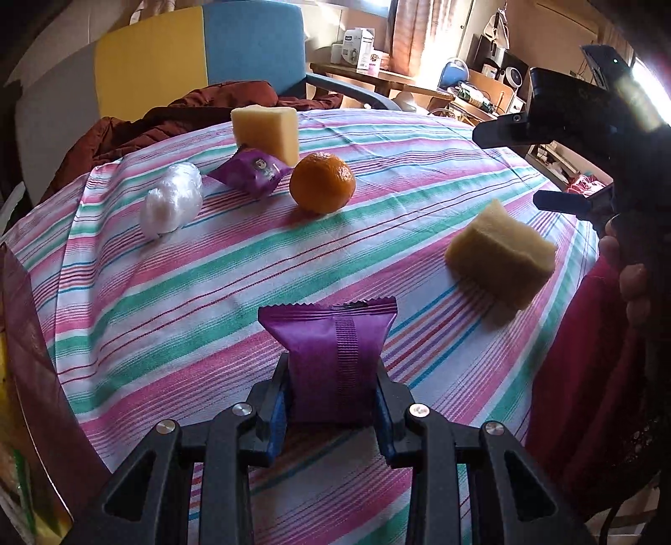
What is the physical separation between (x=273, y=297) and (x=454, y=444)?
12.0cm

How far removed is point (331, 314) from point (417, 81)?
1647 mm

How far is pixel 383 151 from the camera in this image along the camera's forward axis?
303 millimetres

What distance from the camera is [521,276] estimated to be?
144 mm

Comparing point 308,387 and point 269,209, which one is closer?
point 308,387

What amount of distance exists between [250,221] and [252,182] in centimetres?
3.5

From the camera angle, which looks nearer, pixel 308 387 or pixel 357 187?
pixel 308 387

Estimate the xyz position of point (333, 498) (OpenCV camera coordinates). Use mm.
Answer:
(1, 91, 89)

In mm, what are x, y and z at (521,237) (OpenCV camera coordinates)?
(137, -40, 144)

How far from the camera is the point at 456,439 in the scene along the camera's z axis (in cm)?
6.5

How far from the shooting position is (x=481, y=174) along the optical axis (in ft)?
1.06

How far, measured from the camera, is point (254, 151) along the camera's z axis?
0.20 metres

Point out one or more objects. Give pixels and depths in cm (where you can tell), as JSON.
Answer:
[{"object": "gold tray", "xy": [16, 419]}, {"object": "purple snack packet", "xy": [331, 356], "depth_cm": 9.1}, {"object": "striped tablecloth", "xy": [209, 293], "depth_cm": 14.4}]

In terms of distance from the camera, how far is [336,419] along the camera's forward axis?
0.10m

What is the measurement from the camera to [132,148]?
0.29m

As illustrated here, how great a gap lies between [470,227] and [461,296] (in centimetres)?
5.0

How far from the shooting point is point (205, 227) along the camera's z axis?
0.579 ft

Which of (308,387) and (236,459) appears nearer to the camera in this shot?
(236,459)
